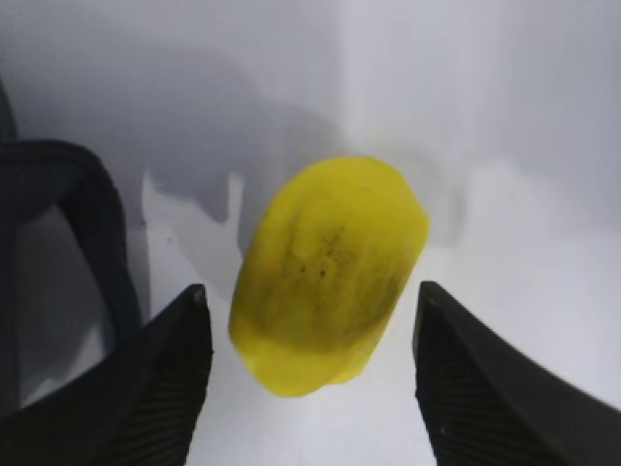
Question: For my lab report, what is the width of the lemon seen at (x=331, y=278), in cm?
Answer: 4.0

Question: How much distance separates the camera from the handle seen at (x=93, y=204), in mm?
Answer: 159

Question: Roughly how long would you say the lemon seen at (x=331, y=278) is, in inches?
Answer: 2.6

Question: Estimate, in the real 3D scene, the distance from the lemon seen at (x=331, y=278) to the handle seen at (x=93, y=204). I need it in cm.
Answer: 9.2

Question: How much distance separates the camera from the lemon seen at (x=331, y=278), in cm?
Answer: 11.1

